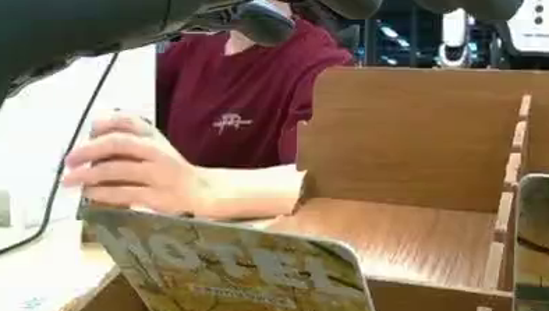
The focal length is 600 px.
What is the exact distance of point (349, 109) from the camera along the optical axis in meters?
0.267

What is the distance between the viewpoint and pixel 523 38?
5.813ft

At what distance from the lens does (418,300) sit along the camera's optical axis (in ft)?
0.457

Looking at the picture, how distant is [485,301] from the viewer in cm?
13.3

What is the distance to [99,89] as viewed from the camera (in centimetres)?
61.0

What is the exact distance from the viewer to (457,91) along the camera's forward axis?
0.244 meters

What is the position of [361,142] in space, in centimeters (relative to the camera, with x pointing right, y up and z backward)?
(4.0, 0.6, -26.6)

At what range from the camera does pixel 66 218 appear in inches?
23.43

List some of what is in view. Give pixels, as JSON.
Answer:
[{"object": "card", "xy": [243, 292]}]

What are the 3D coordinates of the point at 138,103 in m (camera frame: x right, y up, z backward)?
(-0.147, 0.057, -0.692)

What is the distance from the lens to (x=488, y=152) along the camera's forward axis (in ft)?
0.791
